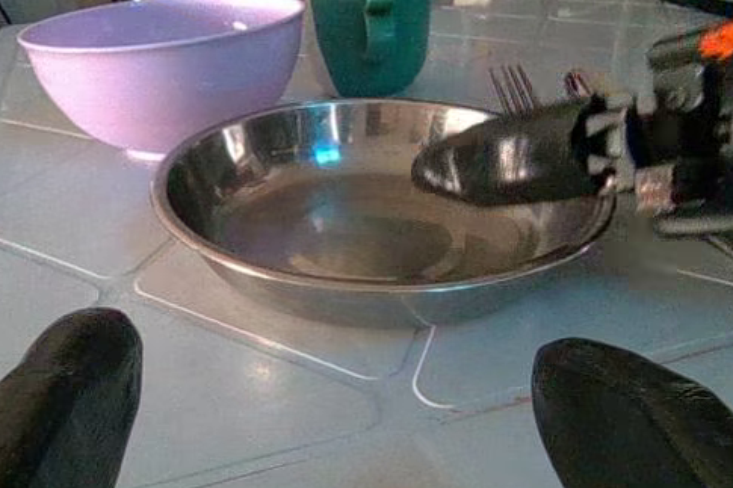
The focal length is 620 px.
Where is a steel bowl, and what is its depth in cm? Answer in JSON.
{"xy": [295, 197], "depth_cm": 26.6}
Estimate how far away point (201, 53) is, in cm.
26.2
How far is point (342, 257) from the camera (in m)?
0.231
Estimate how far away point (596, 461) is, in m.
0.082
